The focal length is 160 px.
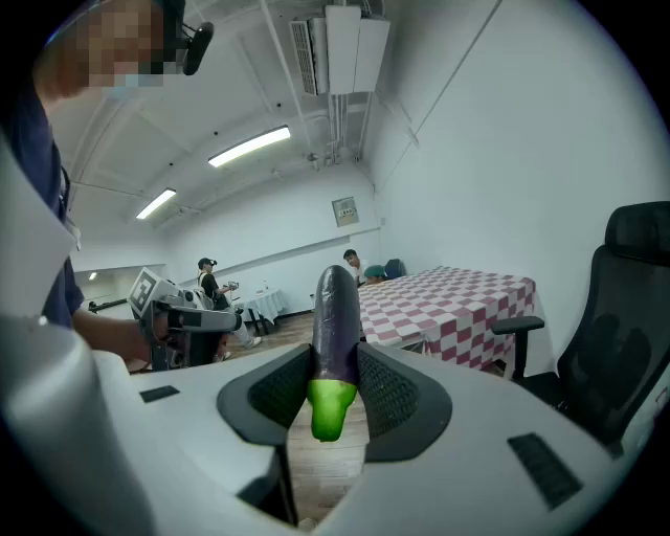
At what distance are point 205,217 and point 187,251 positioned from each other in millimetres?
1078

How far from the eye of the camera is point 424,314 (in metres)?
0.685

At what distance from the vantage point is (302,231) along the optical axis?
10.577ft

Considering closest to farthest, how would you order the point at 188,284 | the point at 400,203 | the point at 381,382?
the point at 381,382
the point at 400,203
the point at 188,284

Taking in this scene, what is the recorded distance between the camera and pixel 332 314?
0.111 m

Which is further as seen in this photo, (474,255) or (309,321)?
(309,321)

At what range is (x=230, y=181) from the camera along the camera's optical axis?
2.753 m

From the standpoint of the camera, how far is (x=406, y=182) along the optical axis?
1.769m

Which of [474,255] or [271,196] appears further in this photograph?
[271,196]

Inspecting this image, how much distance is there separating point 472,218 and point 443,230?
0.418m

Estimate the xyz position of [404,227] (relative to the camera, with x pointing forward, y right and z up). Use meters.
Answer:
(2.220, 1.061, 0.569)

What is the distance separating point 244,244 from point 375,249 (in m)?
2.887

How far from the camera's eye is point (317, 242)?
323.7 cm

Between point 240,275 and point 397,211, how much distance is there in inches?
139.10

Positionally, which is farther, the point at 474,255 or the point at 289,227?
the point at 289,227

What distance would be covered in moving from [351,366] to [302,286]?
337.2cm

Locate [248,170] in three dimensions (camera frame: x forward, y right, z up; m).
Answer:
(2.731, -1.769, 1.974)

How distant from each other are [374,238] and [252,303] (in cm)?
262.6

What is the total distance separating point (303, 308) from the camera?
133.92 inches

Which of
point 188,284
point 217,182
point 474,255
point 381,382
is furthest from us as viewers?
point 188,284

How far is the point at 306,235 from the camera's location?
3227mm

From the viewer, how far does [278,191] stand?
10.370 feet

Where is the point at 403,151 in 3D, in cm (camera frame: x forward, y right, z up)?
(155.5, 83.2, 137.0)
